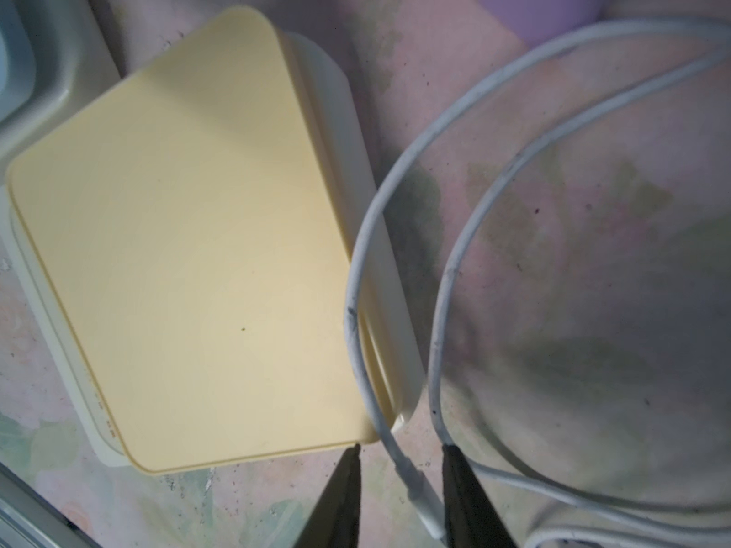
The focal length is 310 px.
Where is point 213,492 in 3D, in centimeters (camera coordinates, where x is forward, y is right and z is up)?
(17.9, -8.5, -11.5)

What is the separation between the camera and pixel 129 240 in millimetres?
118

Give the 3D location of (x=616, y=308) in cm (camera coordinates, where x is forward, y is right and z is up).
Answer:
(9.9, 8.8, -1.1)

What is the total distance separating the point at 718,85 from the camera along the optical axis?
82 millimetres

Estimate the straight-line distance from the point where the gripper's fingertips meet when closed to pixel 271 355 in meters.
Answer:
0.052

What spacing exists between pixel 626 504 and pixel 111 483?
0.921ft

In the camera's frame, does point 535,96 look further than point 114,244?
No

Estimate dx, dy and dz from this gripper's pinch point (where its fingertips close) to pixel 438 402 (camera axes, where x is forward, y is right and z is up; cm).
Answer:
(2.8, 2.0, 0.5)

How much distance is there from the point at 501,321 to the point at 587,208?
0.046 m

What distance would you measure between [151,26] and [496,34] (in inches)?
5.51

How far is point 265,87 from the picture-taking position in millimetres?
91

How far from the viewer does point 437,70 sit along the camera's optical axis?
10.7 cm

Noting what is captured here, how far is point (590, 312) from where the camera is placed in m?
0.102

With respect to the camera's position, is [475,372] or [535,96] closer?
[535,96]

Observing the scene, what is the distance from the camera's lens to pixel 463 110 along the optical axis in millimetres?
103

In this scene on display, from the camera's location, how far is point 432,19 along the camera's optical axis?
0.105m

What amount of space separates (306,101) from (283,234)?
36mm

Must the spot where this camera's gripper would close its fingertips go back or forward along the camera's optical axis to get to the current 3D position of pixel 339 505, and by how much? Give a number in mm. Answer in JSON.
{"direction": "back", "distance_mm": 22}

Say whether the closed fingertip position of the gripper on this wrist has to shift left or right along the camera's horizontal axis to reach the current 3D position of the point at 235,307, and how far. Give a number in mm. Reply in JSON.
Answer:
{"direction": "left", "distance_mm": 53}

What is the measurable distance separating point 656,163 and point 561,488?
0.117 meters

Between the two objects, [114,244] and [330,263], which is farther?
[114,244]

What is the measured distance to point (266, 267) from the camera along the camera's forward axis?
102 millimetres

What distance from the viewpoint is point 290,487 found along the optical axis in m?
0.160

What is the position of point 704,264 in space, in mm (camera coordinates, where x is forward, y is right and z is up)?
(89, 109, 3)

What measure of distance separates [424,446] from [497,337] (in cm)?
5.7
